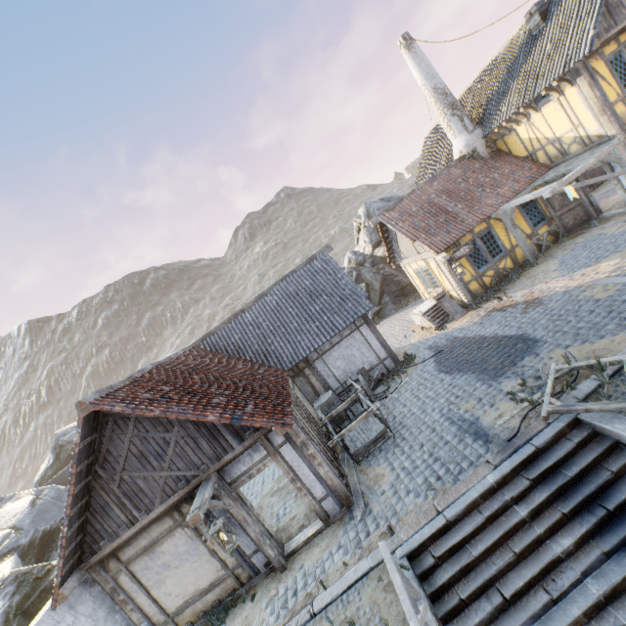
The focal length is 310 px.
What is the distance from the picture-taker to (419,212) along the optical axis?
1487cm

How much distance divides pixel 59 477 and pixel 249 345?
743 inches

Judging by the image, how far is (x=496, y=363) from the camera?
9.34 meters

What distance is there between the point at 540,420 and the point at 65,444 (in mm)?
28753

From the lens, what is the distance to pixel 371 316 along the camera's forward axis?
22.3 m

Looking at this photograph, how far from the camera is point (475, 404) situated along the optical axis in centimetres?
836

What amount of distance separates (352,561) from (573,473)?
4.62 meters

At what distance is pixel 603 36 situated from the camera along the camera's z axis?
10.6 metres

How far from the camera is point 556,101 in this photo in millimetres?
12078

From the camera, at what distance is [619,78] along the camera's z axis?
36.2 feet

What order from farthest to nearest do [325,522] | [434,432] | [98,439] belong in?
[434,432] > [325,522] > [98,439]

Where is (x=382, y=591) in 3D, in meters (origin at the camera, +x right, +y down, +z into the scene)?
(1.26, 5.02, 5.64)

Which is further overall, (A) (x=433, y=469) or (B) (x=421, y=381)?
(B) (x=421, y=381)

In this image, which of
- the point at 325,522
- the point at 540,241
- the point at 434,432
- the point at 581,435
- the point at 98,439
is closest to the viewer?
the point at 581,435

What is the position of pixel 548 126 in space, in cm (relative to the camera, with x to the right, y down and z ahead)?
(966, -766, 1286)

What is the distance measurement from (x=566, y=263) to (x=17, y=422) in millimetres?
111359

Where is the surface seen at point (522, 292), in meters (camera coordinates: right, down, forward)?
(8.15, -0.78, 12.16)

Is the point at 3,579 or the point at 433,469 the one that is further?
the point at 3,579

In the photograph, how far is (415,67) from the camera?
15.4 metres

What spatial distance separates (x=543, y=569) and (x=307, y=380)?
900 cm

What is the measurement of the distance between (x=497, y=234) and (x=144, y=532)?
16.4 m

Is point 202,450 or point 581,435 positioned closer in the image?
point 581,435

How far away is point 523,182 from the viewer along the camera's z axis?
13.8m
